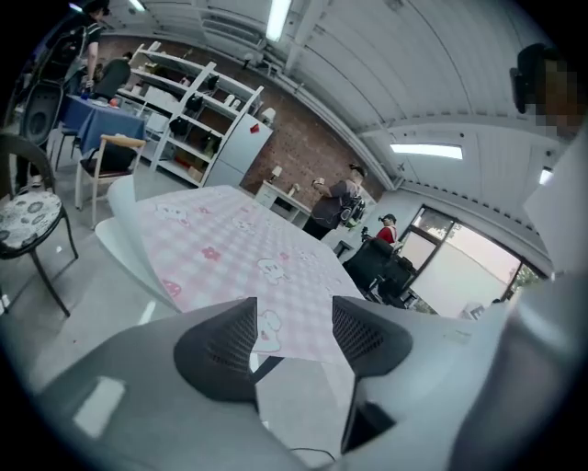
[INFO] the point at (277, 130) depth (from camera): 2.31 m
[INFO] distance camera to the point at (297, 104): 2.14 m
[INFO] farther from viewpoint the point at (276, 224) vs the point at (301, 204): the point at (301, 204)
[INFO] depth reading for the point at (224, 241): 0.30 m
